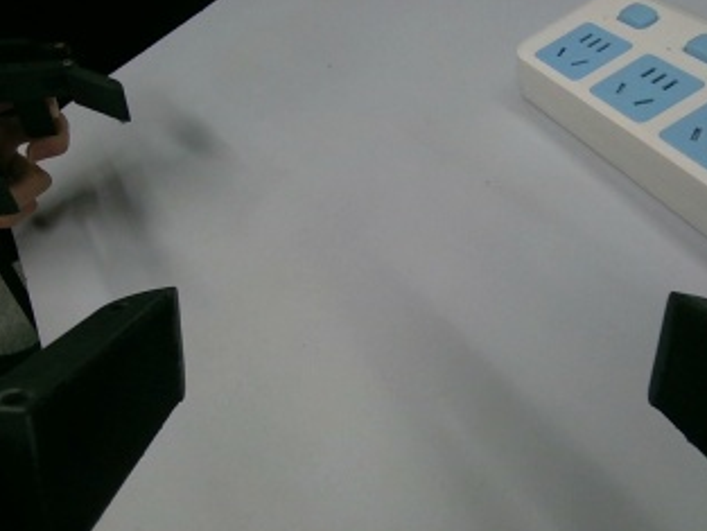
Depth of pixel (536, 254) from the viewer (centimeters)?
About 22.2 cm.

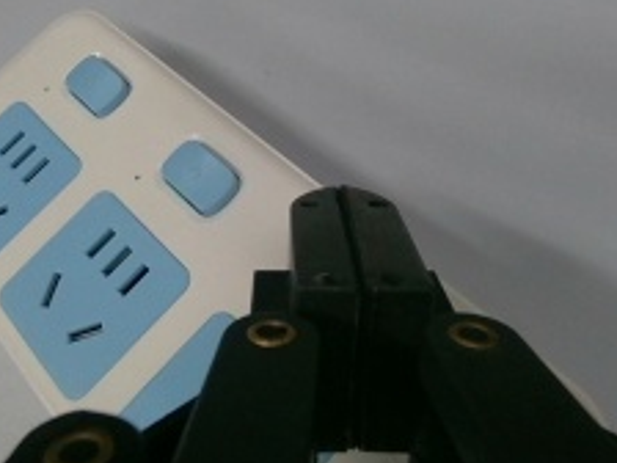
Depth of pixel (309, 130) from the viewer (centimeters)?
About 16.2 cm.

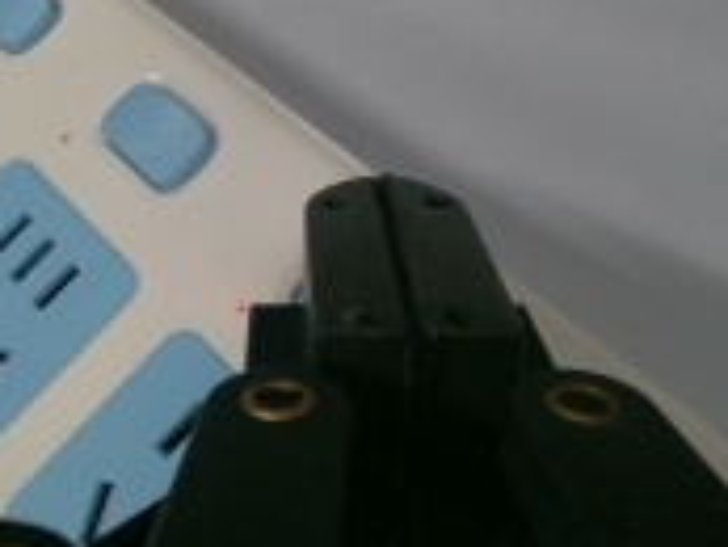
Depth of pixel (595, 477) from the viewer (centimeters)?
About 6.5 cm.

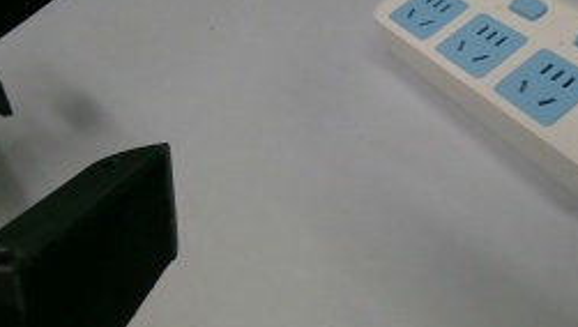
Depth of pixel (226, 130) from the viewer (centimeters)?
About 32.4 cm.

